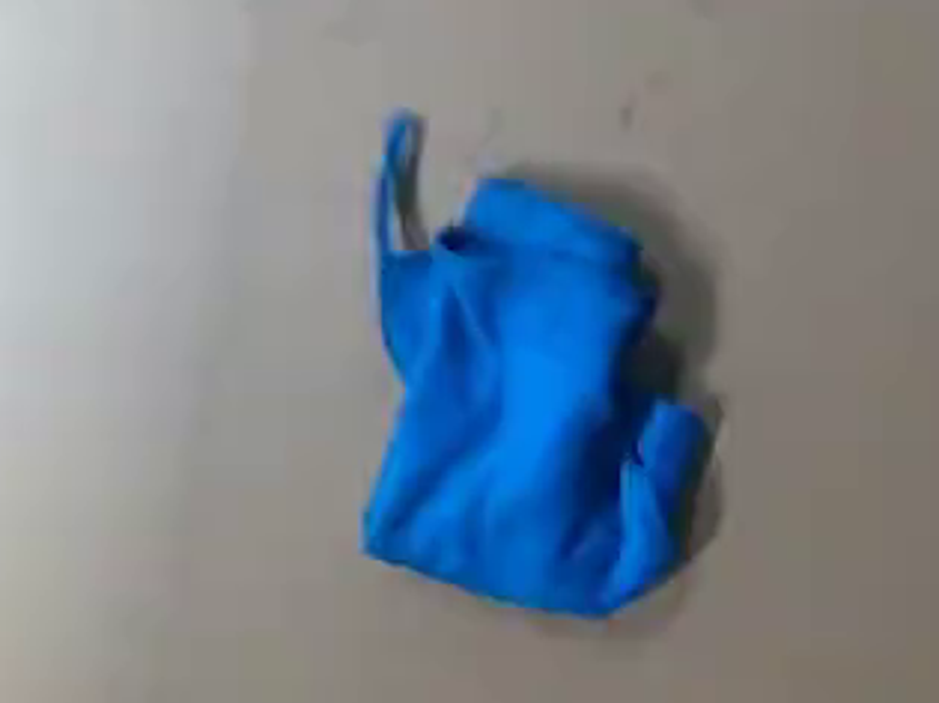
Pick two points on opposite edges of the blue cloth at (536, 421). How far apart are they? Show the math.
Actual size: about 14.4 cm
Opposite edges: (531, 607), (543, 193)
Size in pixels = sqrt((543 - 531)^2 + (607 - 193)^2) = 414 px
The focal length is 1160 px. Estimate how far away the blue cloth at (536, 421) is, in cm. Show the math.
Depth = focal length * actual size / size in pixels = 1160 * 14.4 / 414 = 40.3 cm
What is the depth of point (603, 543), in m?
0.398
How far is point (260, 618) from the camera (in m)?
0.454
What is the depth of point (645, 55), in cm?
36.8
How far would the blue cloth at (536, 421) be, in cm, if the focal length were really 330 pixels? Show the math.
Depth = focal length * actual size / size in pixels = 330 * 14.4 / 414 = 11.5 cm
